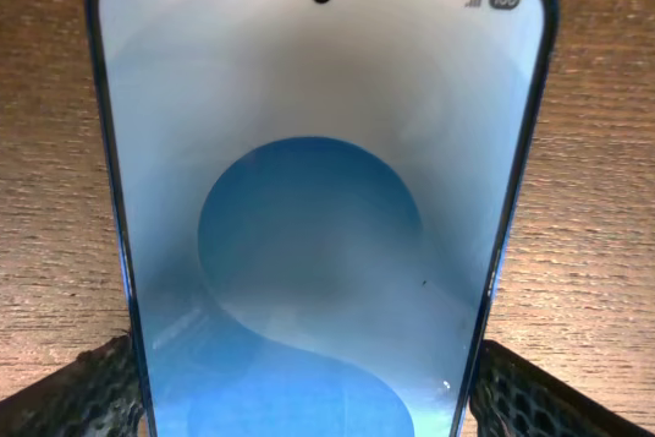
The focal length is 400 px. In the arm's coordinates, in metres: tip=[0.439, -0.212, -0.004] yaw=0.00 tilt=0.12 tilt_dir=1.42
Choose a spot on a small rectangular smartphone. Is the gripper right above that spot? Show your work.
Small rectangular smartphone: at (318, 118)
Going straight down, the gripper lands at: (310, 358)
Offset right in the picture ≈ 0.001 m
Offset up in the picture ≈ 0.057 m
Picture right, in the arm's axes = (cos(yaw), sin(yaw)) = (cos(0.00), sin(0.00)) = (1.000, 0.000)
Picture up, in the arm's axes = (-sin(yaw), cos(yaw)) = (0.000, 1.000)
Move = offset right × picture right + offset up × picture up = 0.001 × (1.000, 0.000) + 0.057 × (0.000, 1.000) = (0.001, 0.057) m
Goal = tip + move = (0.439, -0.212) + (0.001, 0.057) = (0.440, -0.155) m
Length of the move = √(0.001² + 0.057²) = 0.057 m
Lined up (within 0.02 m)? 0.057 ≥ 0.02, so no
